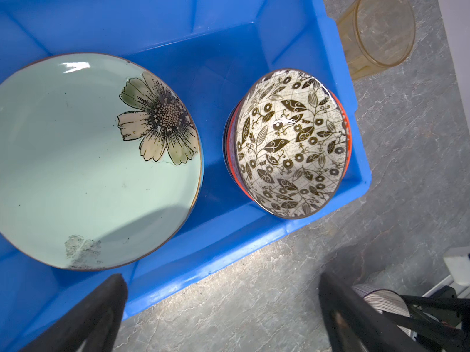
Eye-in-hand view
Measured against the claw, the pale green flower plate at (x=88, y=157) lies left.
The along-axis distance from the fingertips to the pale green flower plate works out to 5.1 in.
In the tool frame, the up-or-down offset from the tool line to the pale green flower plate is 0.4 in up.
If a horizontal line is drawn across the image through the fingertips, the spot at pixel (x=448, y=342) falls below it.
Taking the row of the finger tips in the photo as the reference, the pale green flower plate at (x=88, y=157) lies above it.
